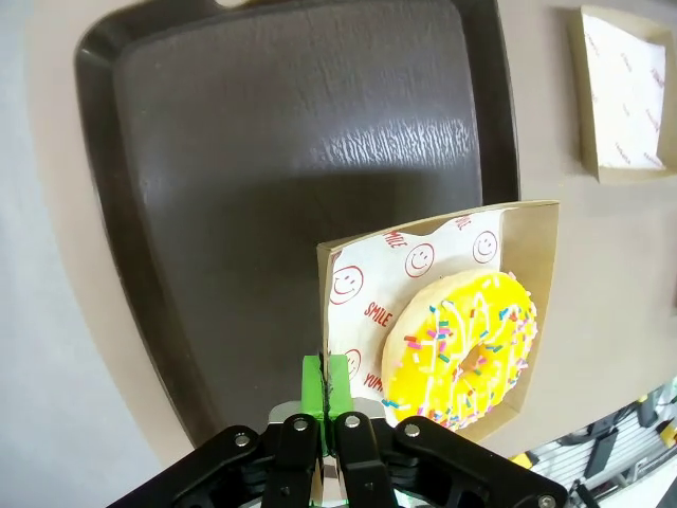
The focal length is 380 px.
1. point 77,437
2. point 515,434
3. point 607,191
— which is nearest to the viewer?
point 607,191

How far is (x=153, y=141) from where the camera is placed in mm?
234

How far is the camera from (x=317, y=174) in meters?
0.253

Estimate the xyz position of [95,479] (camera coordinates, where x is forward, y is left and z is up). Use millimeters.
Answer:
(1361, 1172, -1069)

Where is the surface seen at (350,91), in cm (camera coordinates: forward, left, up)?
(23.8, -0.8, 11.1)

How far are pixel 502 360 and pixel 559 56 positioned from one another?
238mm

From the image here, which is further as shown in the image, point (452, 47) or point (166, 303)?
point (166, 303)

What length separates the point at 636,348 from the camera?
0.351 meters

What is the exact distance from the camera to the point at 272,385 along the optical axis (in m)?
0.305

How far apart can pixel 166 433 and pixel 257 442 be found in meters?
0.294

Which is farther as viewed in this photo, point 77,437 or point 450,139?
point 77,437

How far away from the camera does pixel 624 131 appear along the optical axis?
0.263 m

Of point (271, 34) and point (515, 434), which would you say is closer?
point (271, 34)

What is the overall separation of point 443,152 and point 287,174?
4.32 inches

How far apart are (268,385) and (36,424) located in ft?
5.722

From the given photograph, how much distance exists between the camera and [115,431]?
127.6 cm

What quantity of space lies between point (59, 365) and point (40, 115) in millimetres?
1360

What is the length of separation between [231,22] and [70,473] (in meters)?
2.086

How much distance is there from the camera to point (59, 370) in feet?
3.802

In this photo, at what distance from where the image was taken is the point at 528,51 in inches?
9.36

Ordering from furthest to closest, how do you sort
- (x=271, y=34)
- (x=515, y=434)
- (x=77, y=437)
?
(x=77, y=437) → (x=515, y=434) → (x=271, y=34)

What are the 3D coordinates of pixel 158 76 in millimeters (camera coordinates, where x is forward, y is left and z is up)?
(220, 122, 124)

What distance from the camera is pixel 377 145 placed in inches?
9.86
